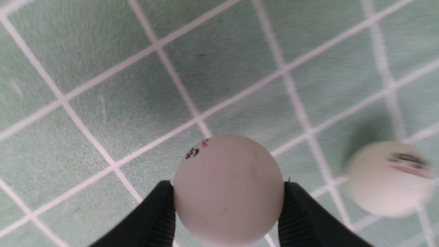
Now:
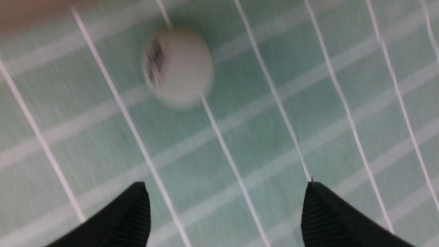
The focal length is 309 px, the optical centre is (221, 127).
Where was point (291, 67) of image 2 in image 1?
out of view
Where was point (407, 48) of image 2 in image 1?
out of view
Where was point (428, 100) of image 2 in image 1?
out of view
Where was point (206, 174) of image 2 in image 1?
out of view
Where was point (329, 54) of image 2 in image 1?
out of view
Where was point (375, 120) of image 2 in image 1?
out of view
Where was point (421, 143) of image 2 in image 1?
out of view
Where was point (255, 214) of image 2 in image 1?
out of view
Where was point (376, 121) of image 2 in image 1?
out of view
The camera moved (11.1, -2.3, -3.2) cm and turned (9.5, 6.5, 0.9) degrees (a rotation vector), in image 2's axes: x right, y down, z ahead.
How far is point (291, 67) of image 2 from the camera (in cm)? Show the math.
In image 1: out of view, so can't triangulate
Depth by eye ≈ 20.1 cm
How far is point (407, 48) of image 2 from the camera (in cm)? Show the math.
In image 1: out of view, so can't triangulate
Depth by eye ≈ 22.8 cm
